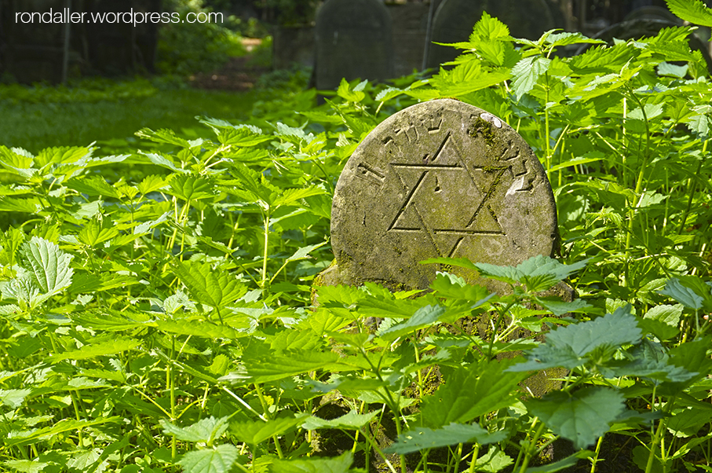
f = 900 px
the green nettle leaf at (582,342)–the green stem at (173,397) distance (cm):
60
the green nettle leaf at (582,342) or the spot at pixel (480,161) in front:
green nettle leaf at (582,342)
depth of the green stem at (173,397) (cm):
130
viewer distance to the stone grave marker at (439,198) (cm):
146
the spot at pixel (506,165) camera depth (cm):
142
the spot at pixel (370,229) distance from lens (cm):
149
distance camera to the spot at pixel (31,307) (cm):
135
